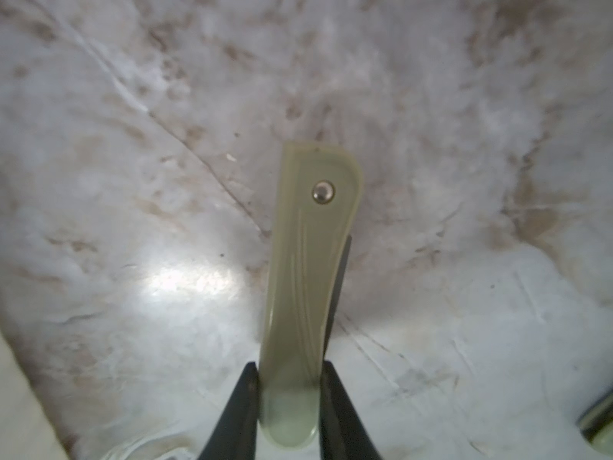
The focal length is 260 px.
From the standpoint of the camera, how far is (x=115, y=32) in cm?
6.3

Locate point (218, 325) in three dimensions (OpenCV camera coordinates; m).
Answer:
(-0.035, 0.036, 0.101)

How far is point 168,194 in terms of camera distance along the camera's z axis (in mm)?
80

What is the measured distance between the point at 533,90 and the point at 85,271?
15.4cm

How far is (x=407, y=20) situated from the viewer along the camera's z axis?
69 millimetres

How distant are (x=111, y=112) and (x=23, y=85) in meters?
0.02

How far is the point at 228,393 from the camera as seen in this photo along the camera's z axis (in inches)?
4.55

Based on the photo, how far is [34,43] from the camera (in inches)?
2.47

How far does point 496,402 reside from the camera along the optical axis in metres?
0.13

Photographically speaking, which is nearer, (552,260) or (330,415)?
(330,415)

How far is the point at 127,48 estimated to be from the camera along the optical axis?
0.213 feet

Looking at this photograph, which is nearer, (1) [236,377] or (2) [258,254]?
(2) [258,254]

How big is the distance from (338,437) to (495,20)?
107 mm

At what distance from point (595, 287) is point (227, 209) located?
0.463 ft

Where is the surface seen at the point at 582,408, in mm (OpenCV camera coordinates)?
(133, 81, 135)

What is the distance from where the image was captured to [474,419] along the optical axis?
133 millimetres

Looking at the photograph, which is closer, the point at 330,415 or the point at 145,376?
the point at 330,415
